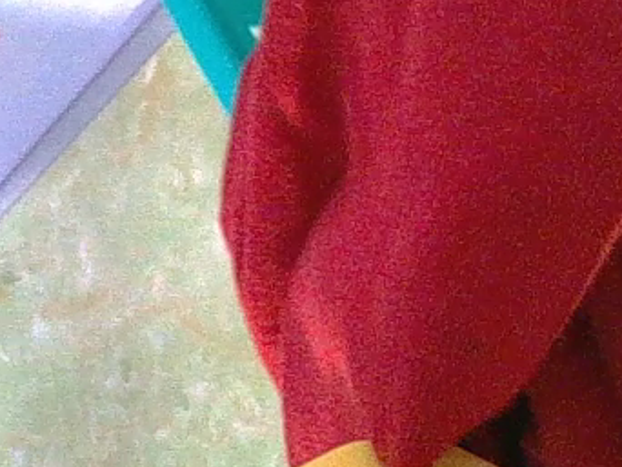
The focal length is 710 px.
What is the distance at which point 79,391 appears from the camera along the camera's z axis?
1.492 feet

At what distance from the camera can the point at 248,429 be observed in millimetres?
360

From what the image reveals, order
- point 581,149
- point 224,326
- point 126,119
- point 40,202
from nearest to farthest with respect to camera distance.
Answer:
point 581,149 < point 224,326 < point 126,119 < point 40,202

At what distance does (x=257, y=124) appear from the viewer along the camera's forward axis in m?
0.14

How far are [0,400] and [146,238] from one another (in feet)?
0.65

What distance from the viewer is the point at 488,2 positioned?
0.09m

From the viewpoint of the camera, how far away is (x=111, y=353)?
432 millimetres

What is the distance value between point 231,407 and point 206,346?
1.37 inches

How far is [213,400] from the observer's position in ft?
1.23

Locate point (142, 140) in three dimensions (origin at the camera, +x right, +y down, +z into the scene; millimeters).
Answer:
(-94, -53, 410)

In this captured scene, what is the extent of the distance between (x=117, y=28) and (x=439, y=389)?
0.39 m

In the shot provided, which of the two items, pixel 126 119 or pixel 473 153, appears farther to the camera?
pixel 126 119

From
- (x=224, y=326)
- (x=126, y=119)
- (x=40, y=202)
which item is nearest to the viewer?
(x=224, y=326)

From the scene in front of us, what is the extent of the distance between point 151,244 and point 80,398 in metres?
0.12

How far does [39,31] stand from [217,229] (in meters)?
0.16

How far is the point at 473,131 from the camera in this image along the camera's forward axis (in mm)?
85

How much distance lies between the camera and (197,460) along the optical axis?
386 millimetres

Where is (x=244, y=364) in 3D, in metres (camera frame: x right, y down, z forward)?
(-0.032, 0.065, 0.361)

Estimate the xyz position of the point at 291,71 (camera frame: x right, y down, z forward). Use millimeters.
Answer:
(-3, -31, 136)

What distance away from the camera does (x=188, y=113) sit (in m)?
0.39

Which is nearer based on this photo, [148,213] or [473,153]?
[473,153]

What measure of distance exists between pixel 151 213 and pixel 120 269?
0.04 m

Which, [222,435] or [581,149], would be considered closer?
[581,149]
